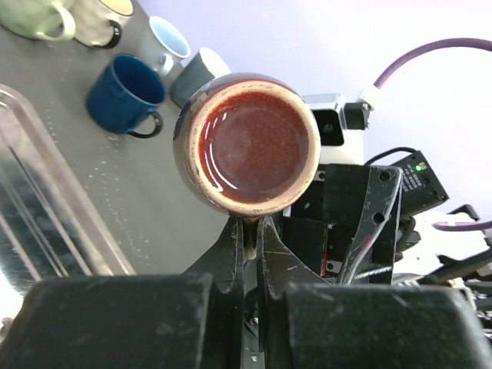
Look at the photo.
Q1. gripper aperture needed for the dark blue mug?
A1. Close to 0.101 metres.

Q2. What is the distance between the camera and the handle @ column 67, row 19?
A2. The depth is 0.382 metres.

